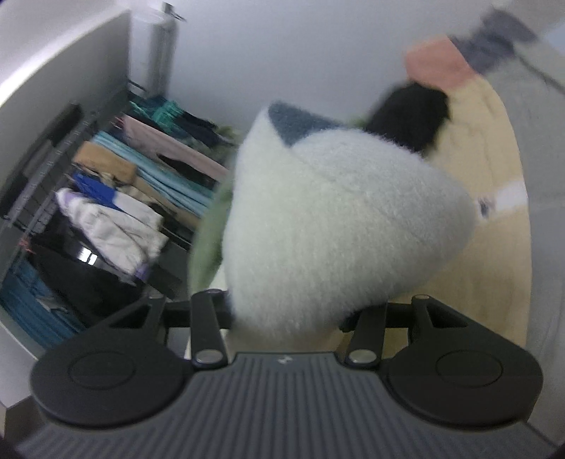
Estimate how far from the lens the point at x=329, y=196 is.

0.079 m

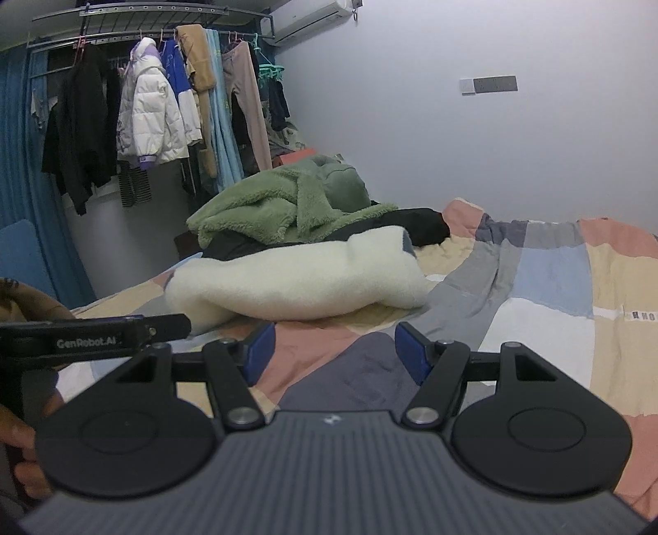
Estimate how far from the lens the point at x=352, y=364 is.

0.358 m

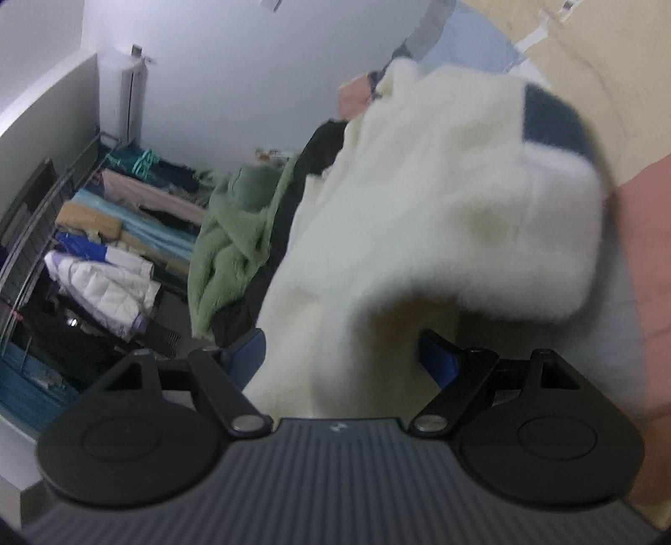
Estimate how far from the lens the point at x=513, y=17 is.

0.241 m

